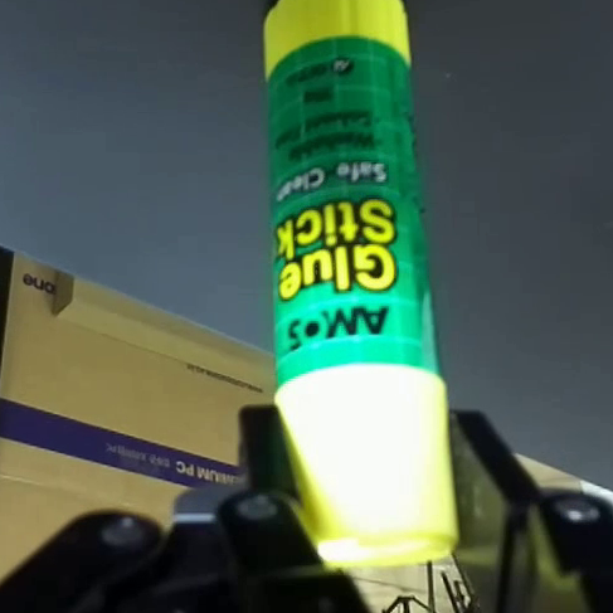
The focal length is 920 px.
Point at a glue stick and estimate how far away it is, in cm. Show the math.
Pixel: (350, 199)
Endpoints: (275, 279), (426, 263)
Size in the image = sqrt((426 - 275)^2 + (279 - 263)^2) = 152 px
True size: about 2.8 cm
Distance from the camera = focal length * true size / size in the image = 920 * 2.8 / 152 = 16.9 cm
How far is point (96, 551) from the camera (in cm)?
11.5
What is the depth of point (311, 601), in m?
0.10
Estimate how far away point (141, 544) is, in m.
0.12
